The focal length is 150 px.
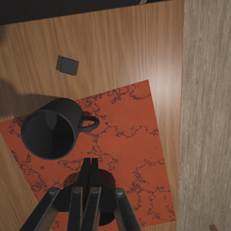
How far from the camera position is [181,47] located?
295 mm

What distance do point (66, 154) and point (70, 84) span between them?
0.464 feet

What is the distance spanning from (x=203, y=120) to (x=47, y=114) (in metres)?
1.149

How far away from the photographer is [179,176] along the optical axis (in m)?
1.288

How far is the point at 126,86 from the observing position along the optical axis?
30.8 centimetres

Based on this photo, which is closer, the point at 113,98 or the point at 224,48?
the point at 113,98

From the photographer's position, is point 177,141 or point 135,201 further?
point 135,201

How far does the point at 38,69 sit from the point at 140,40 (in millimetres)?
207

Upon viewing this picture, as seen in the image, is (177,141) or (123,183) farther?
(123,183)

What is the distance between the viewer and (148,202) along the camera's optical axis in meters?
0.404

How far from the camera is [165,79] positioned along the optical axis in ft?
1.019

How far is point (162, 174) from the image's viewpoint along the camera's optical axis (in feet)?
1.244

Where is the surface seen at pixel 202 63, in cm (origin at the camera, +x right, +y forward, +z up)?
(56.4, 102.6, 33.9)

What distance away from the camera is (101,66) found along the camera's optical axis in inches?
11.57

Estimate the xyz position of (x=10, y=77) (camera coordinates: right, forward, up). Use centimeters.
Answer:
(-21.4, 28.7, 7.7)

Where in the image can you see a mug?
(54, 129)

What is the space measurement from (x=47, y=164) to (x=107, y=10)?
1.164 feet

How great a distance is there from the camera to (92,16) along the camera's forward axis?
267 millimetres

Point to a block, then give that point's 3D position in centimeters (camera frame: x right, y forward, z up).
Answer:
[69,66], at (-8.4, 26.4, 8.9)
